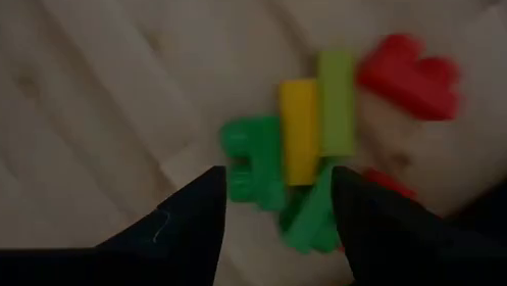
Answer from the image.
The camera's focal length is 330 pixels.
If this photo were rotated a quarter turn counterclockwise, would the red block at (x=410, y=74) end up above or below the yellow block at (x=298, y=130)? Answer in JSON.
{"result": "above"}
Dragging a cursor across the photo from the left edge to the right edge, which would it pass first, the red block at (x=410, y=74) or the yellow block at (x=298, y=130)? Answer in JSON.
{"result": "the yellow block"}
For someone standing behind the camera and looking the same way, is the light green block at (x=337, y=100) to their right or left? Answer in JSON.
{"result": "right"}
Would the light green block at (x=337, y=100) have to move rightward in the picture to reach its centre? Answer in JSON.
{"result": "no"}
